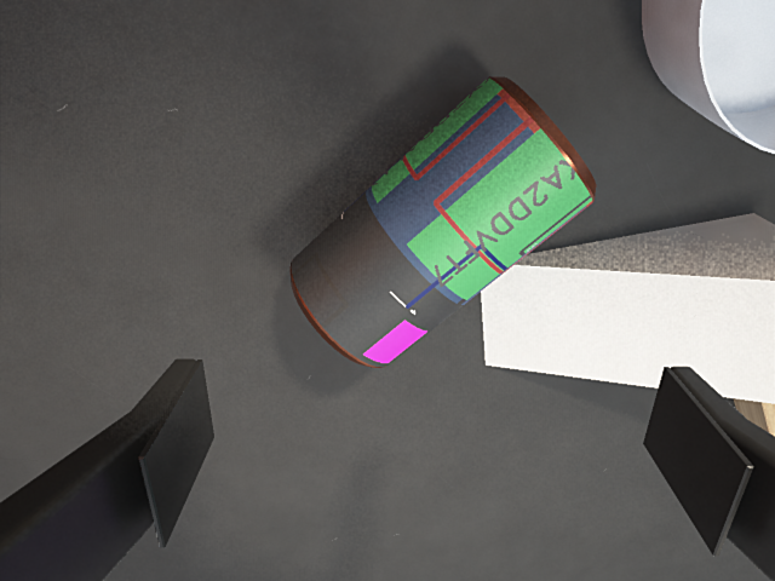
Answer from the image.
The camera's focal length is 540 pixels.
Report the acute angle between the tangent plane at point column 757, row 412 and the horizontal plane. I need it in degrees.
around 90°
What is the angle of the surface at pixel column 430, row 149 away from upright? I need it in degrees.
around 13°
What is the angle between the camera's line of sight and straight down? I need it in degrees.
around 31°
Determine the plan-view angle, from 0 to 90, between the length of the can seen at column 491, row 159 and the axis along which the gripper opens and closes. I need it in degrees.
around 43°
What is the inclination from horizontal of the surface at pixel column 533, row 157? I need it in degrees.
around 21°
